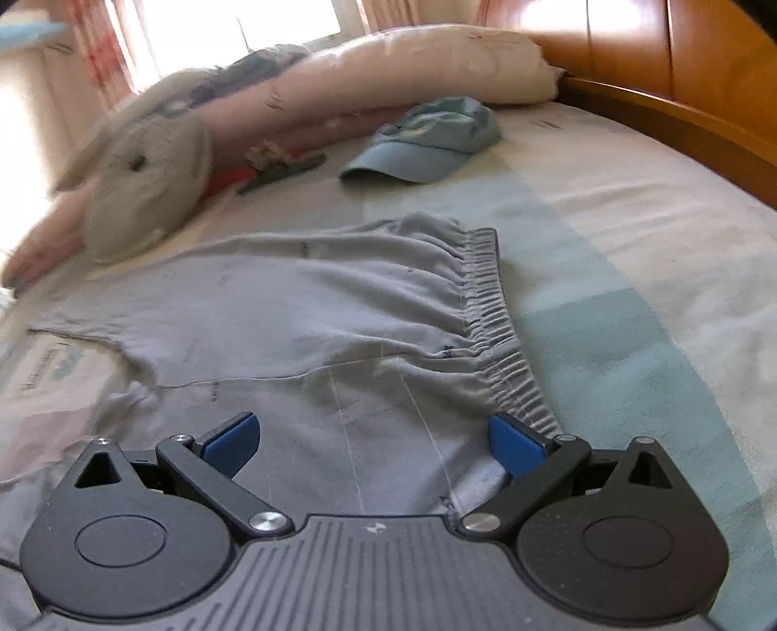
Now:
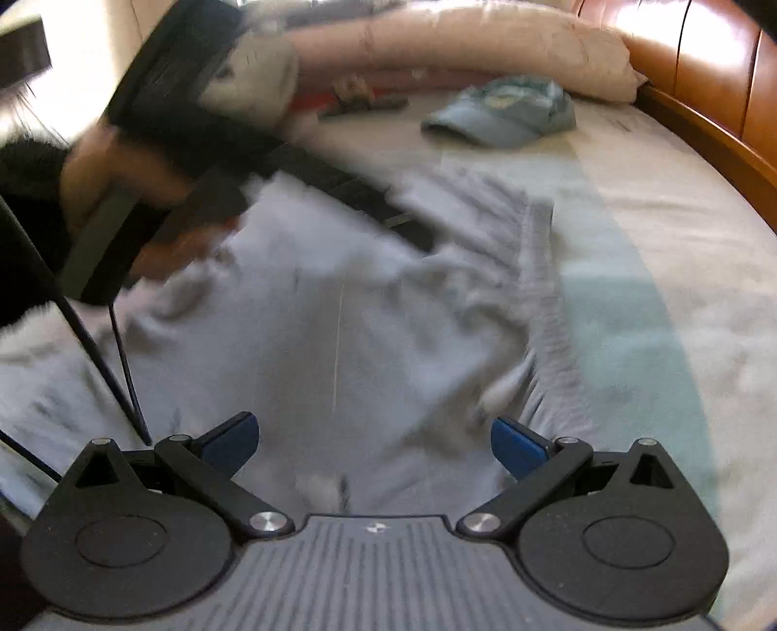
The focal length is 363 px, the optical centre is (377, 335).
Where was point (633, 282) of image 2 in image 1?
[608, 294]
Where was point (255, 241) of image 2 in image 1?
[176, 346]
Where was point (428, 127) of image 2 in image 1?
[346, 176]
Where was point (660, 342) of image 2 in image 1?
[659, 359]
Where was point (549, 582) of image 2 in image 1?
on the gripper
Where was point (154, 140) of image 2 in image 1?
moved
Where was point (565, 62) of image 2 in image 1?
[478, 75]
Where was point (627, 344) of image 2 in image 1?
[621, 375]
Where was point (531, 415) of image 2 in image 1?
hidden
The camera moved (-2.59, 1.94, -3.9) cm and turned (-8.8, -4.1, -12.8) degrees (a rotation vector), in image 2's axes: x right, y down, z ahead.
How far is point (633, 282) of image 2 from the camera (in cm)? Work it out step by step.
Match in image 1: (608, 294)
Lens distortion: too large to triangulate
Estimated depth: about 21.3 cm
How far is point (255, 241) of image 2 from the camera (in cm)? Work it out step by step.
Match in image 1: (176, 346)
Lens distortion: too large to triangulate
Estimated depth: about 30.1 cm
